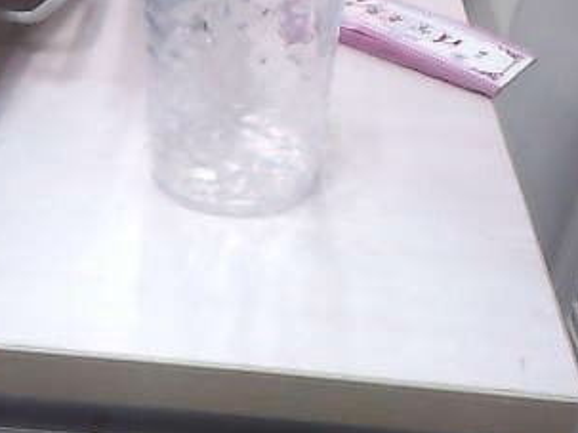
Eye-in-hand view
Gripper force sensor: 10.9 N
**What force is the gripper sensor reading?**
10.9 N

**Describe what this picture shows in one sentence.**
A clear cup with a shiny, speckled look stands on a white tabletop, with a flat pink packet behind it near the right edge of the table.

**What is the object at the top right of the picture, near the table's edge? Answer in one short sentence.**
It is a flat pink item, like a packet or small box, with a white label and dark markings.

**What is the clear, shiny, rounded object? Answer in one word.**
Cup

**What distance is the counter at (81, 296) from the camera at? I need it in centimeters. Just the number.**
31.5

